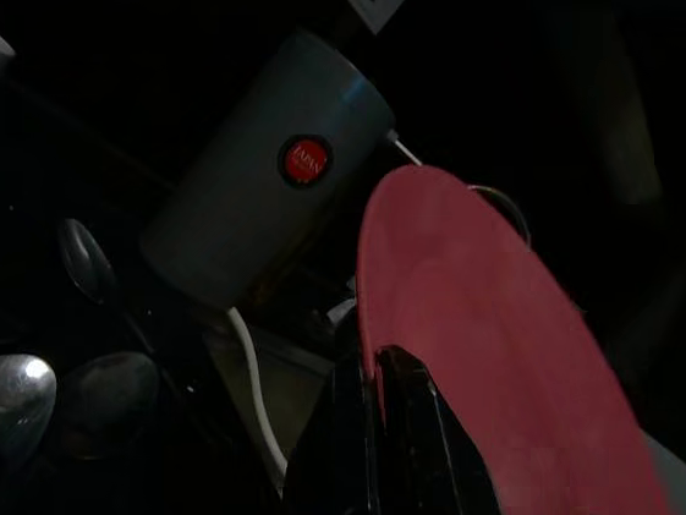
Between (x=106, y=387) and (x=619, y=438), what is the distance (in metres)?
0.235

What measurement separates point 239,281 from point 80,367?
0.757ft

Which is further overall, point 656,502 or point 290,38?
point 290,38

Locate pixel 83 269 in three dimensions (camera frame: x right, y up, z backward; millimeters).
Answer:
(-166, -8, -314)

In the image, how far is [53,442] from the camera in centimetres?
18.8

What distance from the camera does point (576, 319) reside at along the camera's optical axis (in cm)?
24.6

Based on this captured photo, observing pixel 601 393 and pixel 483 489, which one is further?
pixel 601 393

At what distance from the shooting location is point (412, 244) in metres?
0.180

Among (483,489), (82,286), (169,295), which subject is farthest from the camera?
(169,295)

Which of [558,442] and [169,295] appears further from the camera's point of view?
[169,295]

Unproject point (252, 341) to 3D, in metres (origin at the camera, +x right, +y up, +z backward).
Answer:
(-0.094, -0.089, -0.515)

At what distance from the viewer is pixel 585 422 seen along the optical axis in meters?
0.223

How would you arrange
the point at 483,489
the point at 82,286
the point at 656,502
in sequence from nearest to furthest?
the point at 483,489, the point at 656,502, the point at 82,286

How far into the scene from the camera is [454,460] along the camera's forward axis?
73 mm

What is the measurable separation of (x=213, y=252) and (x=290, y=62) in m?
0.171

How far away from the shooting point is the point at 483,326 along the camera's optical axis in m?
0.210

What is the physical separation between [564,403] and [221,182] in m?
0.307

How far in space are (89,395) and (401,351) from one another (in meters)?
0.171

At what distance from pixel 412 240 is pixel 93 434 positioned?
155 mm

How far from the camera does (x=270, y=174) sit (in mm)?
414

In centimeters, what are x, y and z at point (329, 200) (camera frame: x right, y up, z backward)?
(-1.2, 5.4, -46.6)

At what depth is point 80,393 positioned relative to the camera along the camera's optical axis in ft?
0.692

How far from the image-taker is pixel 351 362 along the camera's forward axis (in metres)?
0.096
